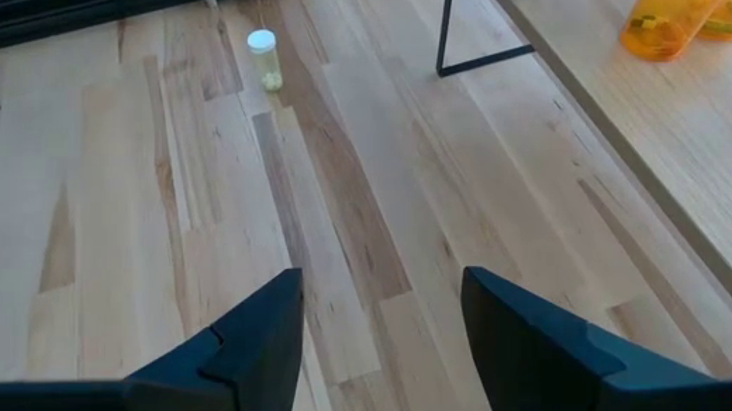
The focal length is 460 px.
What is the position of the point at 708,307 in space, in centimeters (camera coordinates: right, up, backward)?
(26.4, -7.9, -35.9)

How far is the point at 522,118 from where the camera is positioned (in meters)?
0.457

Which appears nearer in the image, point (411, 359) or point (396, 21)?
point (411, 359)

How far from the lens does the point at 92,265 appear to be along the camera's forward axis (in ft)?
1.255

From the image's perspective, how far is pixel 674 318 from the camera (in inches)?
13.99

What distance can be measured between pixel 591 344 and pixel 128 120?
1.644ft

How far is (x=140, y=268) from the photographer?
38.1 centimetres

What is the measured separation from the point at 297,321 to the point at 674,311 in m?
0.370

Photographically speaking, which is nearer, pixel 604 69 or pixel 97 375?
pixel 604 69

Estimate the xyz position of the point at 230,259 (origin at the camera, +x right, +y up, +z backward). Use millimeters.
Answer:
(-116, -46, -384)

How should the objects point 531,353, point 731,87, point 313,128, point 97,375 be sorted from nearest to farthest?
1. point 531,353
2. point 731,87
3. point 97,375
4. point 313,128

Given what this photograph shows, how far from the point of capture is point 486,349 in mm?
92

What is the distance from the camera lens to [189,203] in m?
0.414

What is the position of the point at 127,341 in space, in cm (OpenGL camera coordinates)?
(-18.8, -10.7, -34.9)

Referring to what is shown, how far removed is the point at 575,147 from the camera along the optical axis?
0.437m

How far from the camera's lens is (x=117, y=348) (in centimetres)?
34.6

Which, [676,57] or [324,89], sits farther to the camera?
[324,89]

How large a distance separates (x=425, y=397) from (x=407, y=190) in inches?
6.90

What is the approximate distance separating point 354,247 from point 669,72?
250 mm

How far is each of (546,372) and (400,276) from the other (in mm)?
305

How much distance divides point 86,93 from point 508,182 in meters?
0.455

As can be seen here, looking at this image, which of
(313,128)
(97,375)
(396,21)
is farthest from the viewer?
(396,21)

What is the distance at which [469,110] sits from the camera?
0.464 metres
